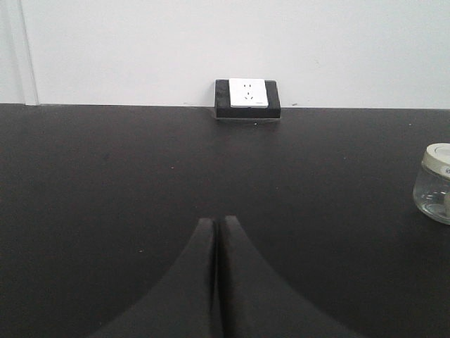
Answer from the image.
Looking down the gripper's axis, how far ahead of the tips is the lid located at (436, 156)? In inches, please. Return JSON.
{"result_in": 10.7}
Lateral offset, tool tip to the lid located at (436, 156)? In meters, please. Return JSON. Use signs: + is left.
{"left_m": -0.260}
